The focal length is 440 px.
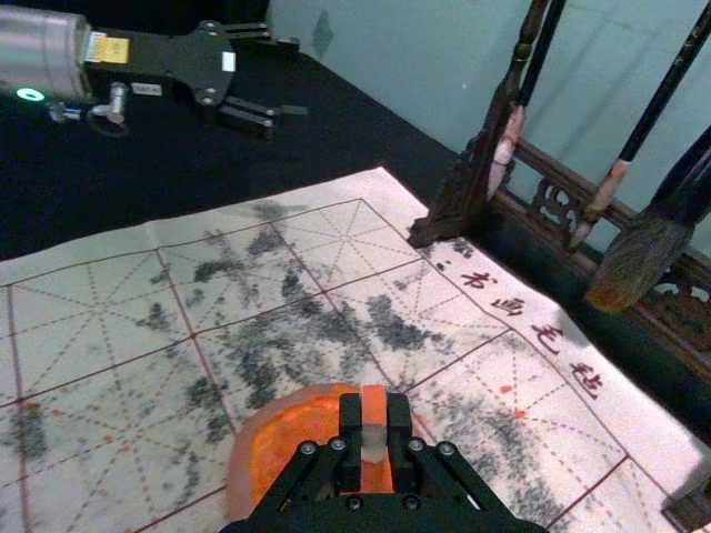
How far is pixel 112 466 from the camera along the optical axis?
0.223 metres

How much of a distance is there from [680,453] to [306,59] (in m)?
0.723

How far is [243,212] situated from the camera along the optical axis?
1.309 ft

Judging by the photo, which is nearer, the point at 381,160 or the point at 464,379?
the point at 464,379

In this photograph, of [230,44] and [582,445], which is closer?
[582,445]

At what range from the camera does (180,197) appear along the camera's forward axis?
1.337 ft

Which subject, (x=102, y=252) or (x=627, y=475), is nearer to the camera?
(x=627, y=475)

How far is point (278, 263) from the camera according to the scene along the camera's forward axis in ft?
1.153

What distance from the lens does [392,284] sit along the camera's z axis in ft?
1.135

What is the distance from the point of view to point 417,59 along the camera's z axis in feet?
1.792

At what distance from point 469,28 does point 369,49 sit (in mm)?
195

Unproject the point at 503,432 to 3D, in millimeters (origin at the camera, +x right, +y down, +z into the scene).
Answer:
(88, 97, 254)

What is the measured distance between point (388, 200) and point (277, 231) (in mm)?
120

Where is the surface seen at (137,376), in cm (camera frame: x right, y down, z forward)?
(-13.0, 6.7, 26.2)

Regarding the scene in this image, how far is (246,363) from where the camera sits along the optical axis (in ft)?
0.911

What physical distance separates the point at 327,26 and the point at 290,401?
0.648 m

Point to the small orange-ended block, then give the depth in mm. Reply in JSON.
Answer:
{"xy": [376, 401], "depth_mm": 160}

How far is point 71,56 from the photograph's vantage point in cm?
27.5
